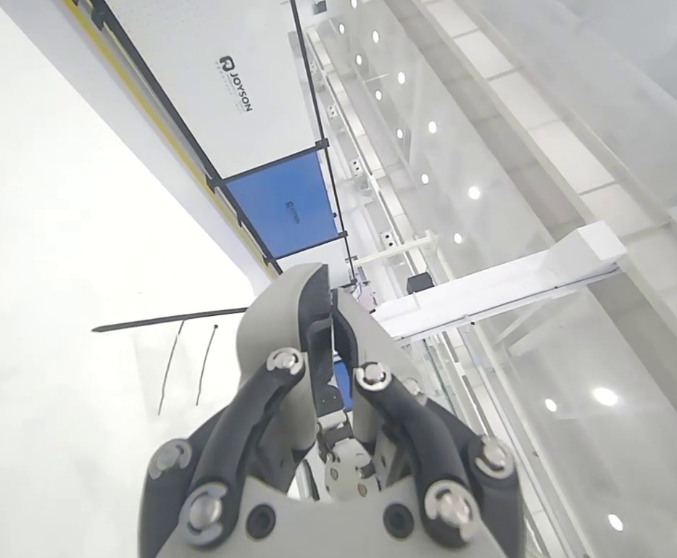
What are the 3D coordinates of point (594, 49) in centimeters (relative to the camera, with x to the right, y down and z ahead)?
(221.0, -200.8, 287.6)

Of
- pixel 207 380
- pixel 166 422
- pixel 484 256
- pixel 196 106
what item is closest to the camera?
pixel 166 422

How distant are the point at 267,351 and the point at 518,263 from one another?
3.564 meters

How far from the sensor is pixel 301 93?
1.669m

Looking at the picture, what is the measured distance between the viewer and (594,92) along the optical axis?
2967 mm

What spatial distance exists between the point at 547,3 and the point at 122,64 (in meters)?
3.827

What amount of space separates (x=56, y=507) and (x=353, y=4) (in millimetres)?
6984

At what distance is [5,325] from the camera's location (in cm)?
19.5

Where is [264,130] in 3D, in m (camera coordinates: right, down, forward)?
(-0.420, -0.839, 1.760)

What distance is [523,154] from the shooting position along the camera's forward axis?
11.695ft

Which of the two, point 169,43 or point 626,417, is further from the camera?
point 626,417

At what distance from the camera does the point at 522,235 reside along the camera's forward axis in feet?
12.166

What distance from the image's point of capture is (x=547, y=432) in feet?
13.878

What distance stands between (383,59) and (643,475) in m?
6.128

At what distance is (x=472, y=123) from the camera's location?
4.025 m

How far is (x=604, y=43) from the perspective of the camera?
2.798 metres

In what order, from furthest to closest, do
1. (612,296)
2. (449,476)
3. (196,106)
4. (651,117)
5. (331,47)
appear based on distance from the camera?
(331,47) → (612,296) → (651,117) → (196,106) → (449,476)

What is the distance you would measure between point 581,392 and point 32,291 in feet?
15.005

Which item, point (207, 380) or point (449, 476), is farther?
point (207, 380)

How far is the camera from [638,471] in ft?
10.629

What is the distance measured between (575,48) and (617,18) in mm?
363

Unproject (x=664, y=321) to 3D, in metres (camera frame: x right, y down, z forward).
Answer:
(2.630, 0.334, 2.775)

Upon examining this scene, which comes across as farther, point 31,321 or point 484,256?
point 484,256
